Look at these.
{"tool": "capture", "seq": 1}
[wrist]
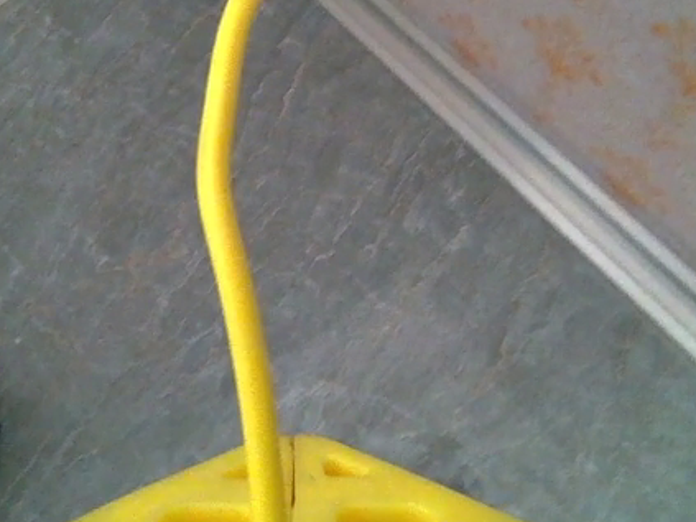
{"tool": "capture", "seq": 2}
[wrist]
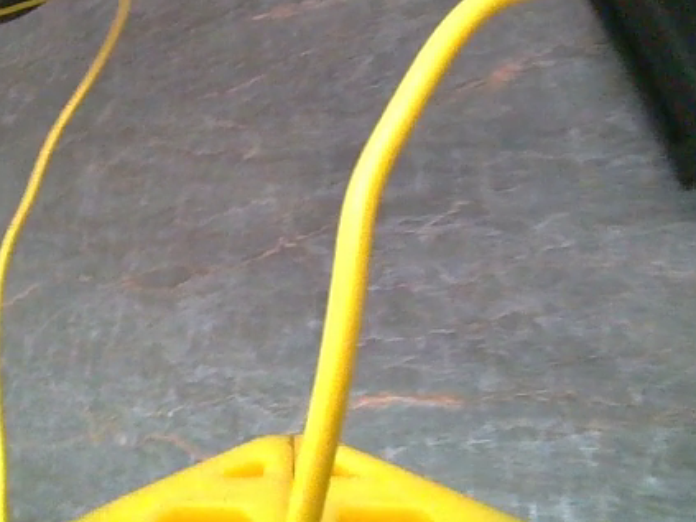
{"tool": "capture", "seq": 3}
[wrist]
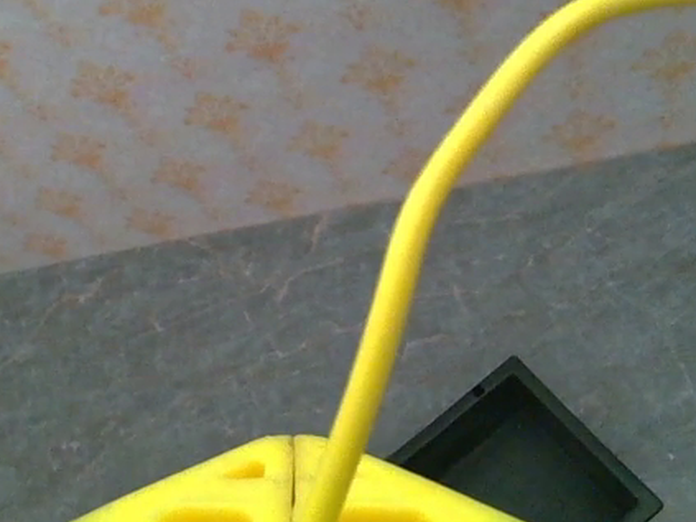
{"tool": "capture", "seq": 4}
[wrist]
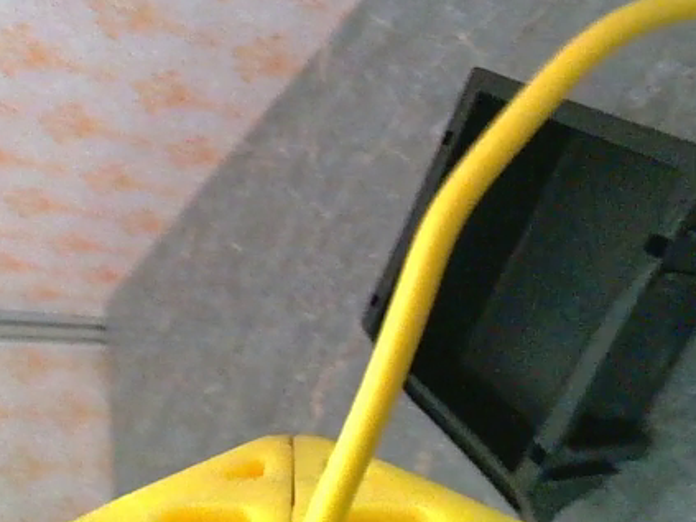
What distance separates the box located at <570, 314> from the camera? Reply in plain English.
About 333mm.

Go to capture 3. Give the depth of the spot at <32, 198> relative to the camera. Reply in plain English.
It's roughly 636mm from the lens.

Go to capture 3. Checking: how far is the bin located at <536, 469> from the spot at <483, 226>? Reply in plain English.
212mm

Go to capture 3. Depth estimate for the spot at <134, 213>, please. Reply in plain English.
Around 660mm.

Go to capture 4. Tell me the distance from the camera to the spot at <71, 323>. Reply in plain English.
I'd estimate 916mm.

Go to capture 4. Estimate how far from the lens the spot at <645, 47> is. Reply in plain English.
That's 318mm.

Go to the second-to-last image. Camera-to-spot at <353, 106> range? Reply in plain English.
It's about 533mm away.

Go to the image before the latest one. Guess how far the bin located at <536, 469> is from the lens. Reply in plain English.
Around 483mm.

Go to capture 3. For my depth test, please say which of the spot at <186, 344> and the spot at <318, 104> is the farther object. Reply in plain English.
My answer is the spot at <186, 344>.

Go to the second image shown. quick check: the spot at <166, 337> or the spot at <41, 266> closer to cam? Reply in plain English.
Pretty sure it's the spot at <166, 337>.

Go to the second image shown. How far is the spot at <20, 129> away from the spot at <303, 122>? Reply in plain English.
That's roughly 295mm.

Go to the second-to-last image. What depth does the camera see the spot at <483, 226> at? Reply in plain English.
591mm.

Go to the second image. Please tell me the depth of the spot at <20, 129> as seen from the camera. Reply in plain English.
About 531mm.

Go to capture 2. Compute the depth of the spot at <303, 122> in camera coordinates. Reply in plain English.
The depth is 390mm.

